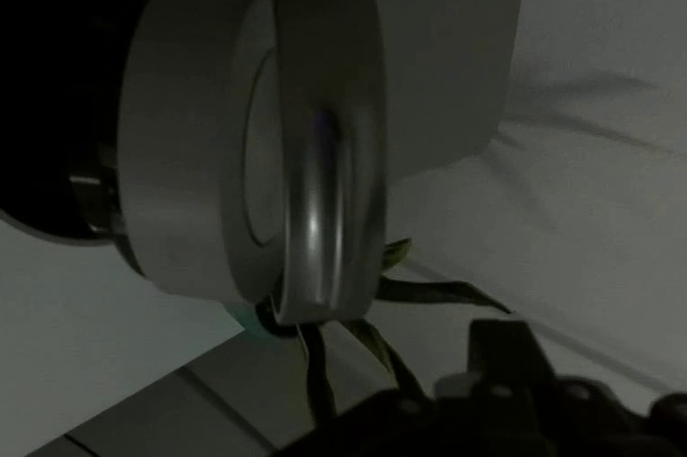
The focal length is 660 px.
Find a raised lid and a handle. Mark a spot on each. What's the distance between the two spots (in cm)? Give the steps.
Raised lid: pixel (191, 145), depth ≈ 17.8 cm
Handle: pixel (334, 162), depth ≈ 17.9 cm
Gap in the image plane ≈ 3.9 cm
Depth gap = 17.9 - 17.8 = 0.1 cm
Distance = sqrt(gap in the image plane^2 + depth gap^2) = sqrt(3.9^2 + 0.1^2) = 3.9 cm
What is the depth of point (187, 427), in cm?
107.2
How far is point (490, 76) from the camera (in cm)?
36.0
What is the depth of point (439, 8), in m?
0.31
